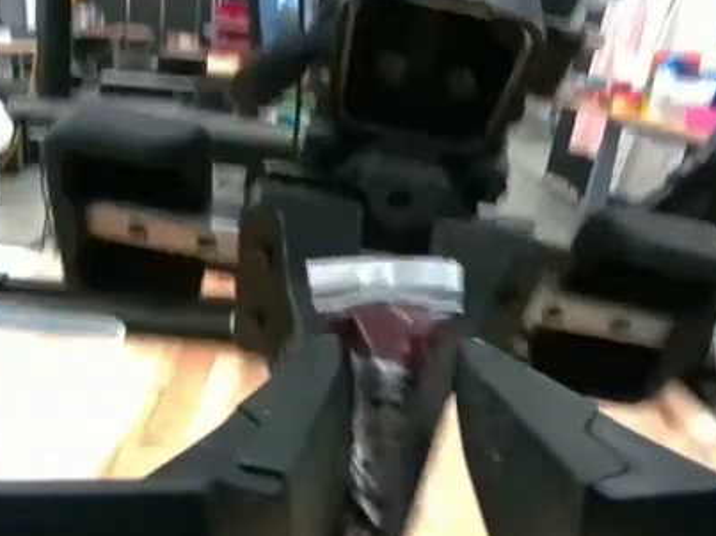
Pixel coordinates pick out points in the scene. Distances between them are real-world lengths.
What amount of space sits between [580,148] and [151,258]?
3.852m

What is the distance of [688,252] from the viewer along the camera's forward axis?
0.481ft

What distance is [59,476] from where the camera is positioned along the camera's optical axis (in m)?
0.357

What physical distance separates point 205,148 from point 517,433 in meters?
0.114

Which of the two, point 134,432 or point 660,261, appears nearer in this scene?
point 660,261

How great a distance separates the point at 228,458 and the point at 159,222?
0.112m

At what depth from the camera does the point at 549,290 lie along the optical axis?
164 millimetres

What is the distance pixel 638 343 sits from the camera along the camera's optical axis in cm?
18.6

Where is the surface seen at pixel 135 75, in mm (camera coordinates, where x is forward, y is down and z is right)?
(998, -339, -391)

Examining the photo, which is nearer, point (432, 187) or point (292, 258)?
point (292, 258)

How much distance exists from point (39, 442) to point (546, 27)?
1.311 ft

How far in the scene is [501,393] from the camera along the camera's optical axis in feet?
0.266

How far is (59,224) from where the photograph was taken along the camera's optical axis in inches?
6.02

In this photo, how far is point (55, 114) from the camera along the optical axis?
0.828 meters

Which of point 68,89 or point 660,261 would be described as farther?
point 68,89

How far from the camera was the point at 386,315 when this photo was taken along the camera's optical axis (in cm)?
11.6

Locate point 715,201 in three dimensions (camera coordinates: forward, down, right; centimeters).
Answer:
(50.9, -5.9, 31.5)

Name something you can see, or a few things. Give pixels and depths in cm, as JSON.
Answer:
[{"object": "dark candy bar", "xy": [384, 362], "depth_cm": 11.1}]
